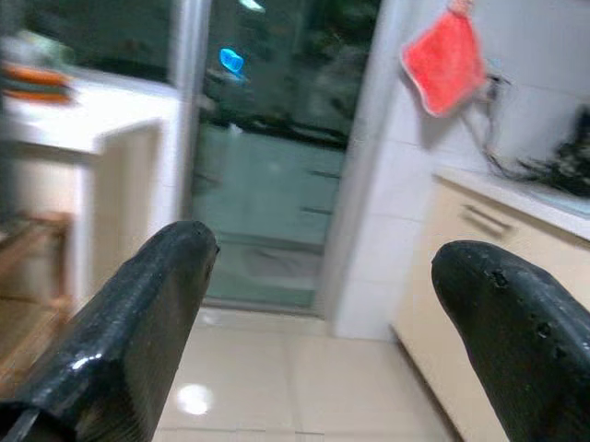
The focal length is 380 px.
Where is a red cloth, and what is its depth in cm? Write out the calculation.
Location: (445, 60)
Edge pixels: (403, 68), (480, 51)
Size in pixels = √((480 - 403)² + (68 - 51)²) = 79 px
Physical size ≈ 23.5 cm
Distance = focal length · physical size / size in pixels = 380 · 23.5 / 79 = 113.0 cm
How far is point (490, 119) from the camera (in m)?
1.230
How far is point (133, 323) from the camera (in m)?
0.061
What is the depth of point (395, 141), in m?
1.244
